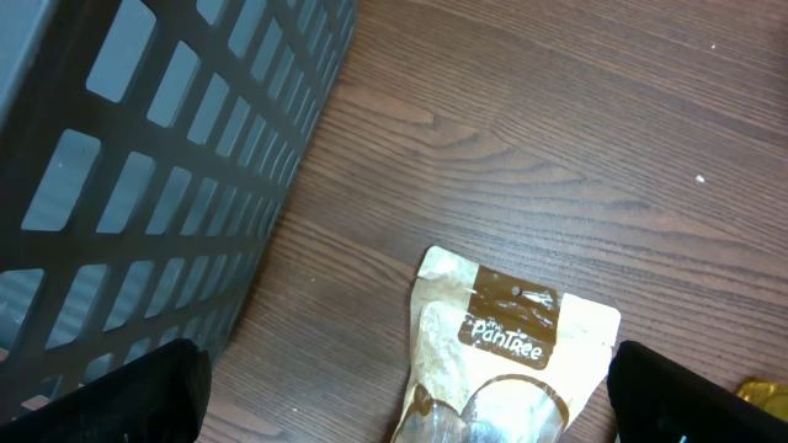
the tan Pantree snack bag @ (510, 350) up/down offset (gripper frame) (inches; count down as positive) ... +6
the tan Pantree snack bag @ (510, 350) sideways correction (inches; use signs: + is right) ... +3
